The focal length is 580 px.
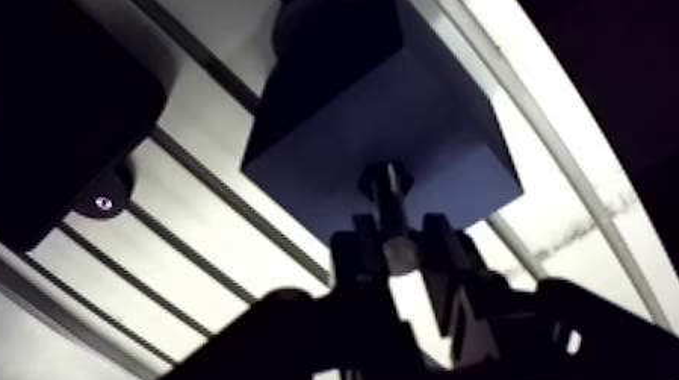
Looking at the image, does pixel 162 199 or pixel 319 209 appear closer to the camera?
pixel 319 209

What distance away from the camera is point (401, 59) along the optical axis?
17.6 centimetres

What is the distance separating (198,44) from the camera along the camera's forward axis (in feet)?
0.84

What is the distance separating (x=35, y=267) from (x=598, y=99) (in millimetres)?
1208

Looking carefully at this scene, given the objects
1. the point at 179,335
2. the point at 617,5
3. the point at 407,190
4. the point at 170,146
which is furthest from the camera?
the point at 617,5

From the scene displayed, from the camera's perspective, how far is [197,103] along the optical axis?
0.27m

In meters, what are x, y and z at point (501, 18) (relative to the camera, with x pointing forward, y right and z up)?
(0.238, 0.071, 0.073)

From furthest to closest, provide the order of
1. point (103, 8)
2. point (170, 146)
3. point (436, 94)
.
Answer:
1. point (170, 146)
2. point (103, 8)
3. point (436, 94)

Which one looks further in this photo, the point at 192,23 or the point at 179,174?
the point at 179,174

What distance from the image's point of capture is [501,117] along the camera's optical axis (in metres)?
0.27

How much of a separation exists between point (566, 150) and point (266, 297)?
207 millimetres

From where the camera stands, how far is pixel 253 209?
31.1 cm

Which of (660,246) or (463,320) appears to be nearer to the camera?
(463,320)

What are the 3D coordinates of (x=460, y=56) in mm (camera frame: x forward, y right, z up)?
(249, 54, 58)

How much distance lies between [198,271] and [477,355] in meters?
0.24

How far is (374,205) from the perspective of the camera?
0.680 ft

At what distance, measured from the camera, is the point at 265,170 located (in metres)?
0.20

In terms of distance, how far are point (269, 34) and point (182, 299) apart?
18.8 centimetres

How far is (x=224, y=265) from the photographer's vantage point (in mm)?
333

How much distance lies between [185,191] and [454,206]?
154 millimetres

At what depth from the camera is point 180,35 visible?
0.25 metres

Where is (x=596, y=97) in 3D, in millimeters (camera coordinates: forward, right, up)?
(1216, 586, 206)

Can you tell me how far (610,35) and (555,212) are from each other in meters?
1.01
